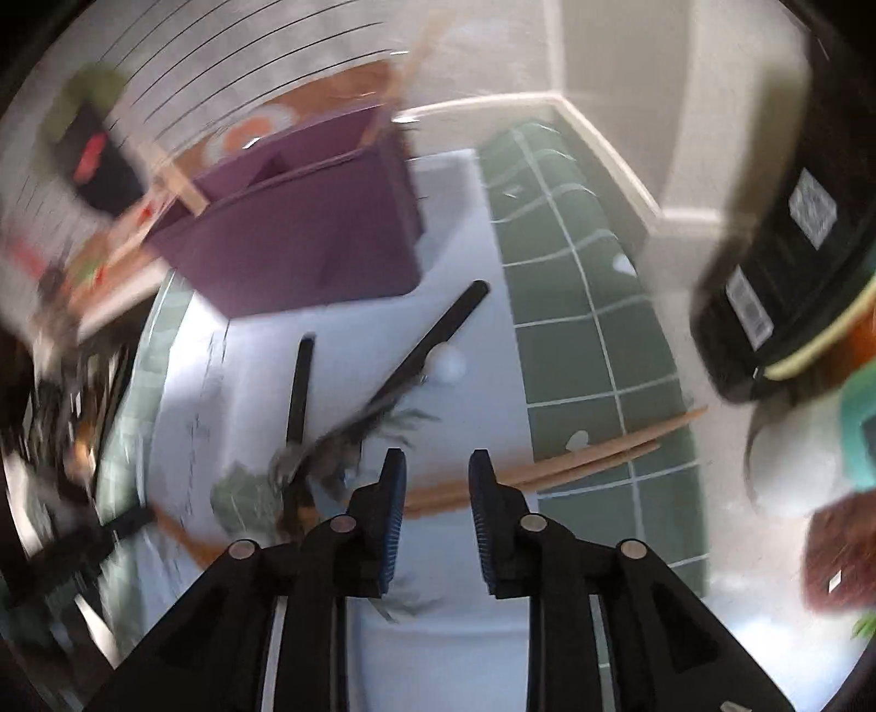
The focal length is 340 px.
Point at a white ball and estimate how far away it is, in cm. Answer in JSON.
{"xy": [445, 367], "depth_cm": 18.6}
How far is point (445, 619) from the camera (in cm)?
12.5
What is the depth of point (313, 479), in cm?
17.4
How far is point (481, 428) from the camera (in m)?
0.169
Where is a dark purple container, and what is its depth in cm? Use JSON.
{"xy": [311, 218], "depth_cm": 15.4}
